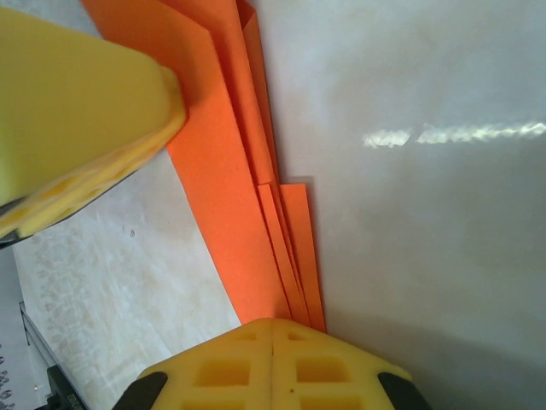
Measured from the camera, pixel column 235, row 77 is 7.3 centimeters away.
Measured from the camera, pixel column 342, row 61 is 6.6 centimeters away.
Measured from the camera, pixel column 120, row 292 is 17.8 centimeters away.
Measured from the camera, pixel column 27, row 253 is 37.1 centimeters away.
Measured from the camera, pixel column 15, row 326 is 51.2 centimeters away.
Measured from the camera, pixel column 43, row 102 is 4.7 centimeters away.
